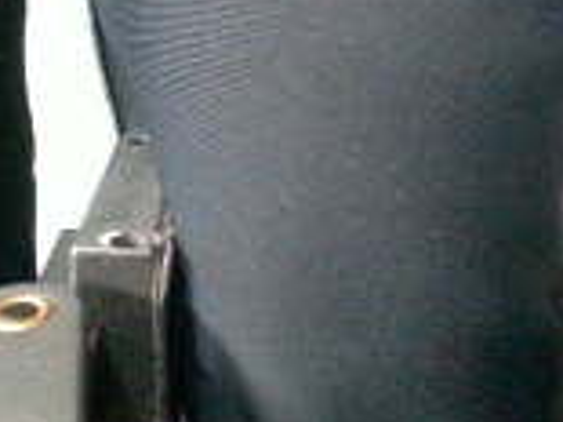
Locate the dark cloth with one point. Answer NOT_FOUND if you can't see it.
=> (375, 85)
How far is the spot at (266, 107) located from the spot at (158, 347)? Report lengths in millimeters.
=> 27 mm
